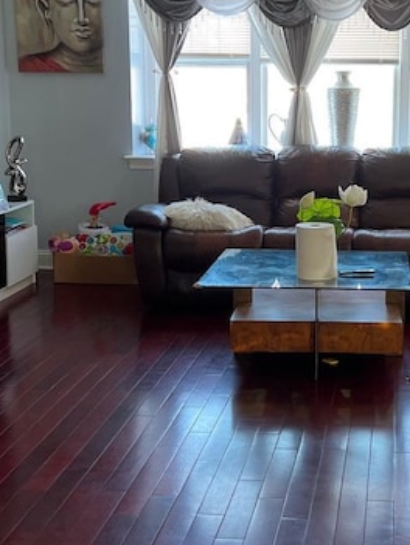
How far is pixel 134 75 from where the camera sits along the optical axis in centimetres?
722

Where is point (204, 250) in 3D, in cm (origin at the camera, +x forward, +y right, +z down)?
(601, 0, -13)

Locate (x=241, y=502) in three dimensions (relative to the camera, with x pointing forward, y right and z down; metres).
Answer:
(3.38, 0.13, 0.80)

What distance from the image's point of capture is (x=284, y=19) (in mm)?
6800

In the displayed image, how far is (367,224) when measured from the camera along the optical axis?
642 cm

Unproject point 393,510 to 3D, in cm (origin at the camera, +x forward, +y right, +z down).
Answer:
(327, 65, 82)

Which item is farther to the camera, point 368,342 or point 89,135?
point 89,135

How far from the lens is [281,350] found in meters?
4.81

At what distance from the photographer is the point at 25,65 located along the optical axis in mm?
7274

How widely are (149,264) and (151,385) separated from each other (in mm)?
1512

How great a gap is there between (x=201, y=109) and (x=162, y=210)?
1.36 metres

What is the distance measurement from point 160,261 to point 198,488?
2.74 m

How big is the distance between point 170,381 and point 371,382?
986 mm

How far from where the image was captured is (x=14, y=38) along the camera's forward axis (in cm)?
723

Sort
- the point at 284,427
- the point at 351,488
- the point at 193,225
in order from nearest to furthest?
the point at 351,488, the point at 284,427, the point at 193,225

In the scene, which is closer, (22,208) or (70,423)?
(70,423)

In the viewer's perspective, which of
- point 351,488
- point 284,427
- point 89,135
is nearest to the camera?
point 351,488

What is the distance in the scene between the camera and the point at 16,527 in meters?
3.26

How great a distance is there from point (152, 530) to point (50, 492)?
506 mm

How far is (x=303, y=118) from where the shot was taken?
6931mm

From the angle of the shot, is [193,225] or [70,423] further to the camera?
[193,225]

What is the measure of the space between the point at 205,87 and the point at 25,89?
1321 millimetres

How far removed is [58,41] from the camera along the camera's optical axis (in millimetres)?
7170
